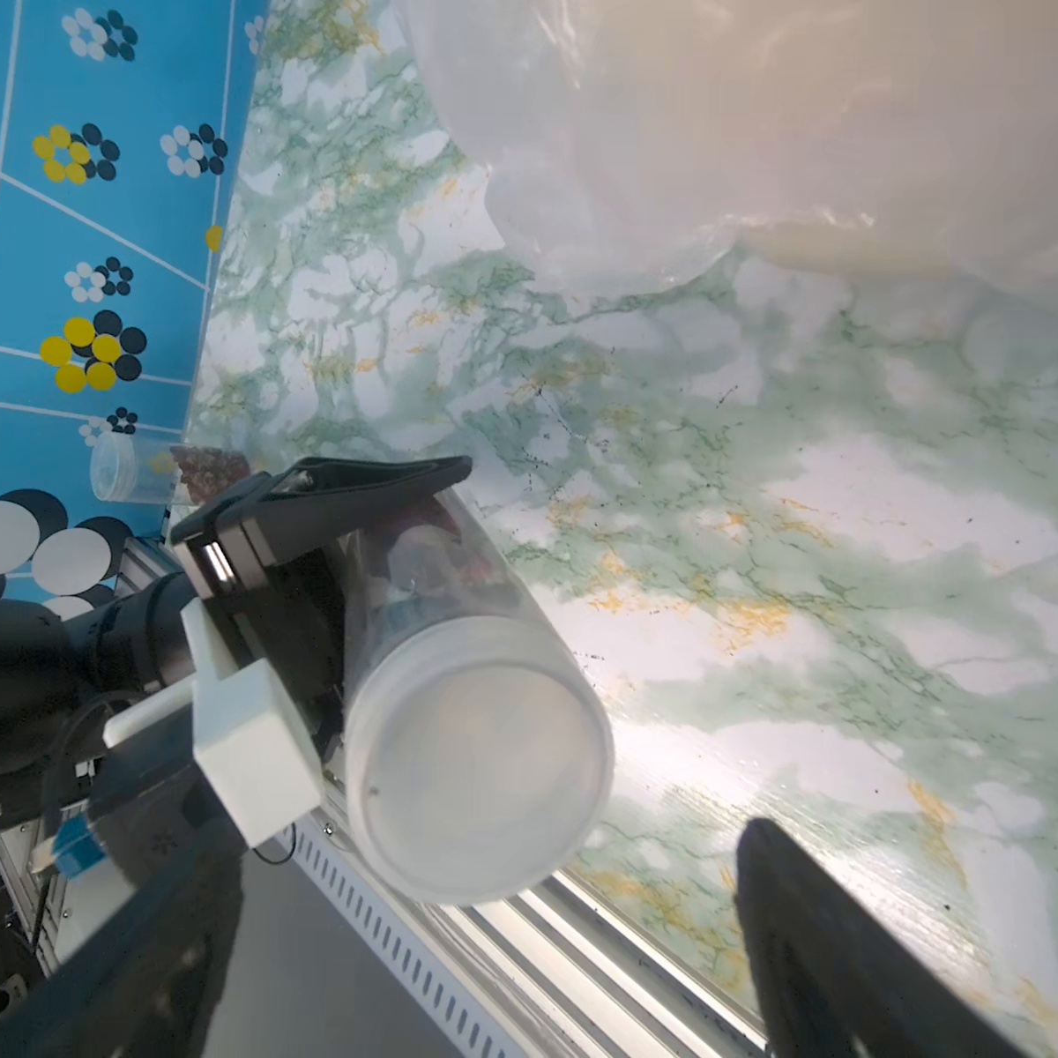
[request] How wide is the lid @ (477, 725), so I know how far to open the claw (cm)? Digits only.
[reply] 5.1
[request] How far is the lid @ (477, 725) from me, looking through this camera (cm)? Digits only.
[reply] 10.9
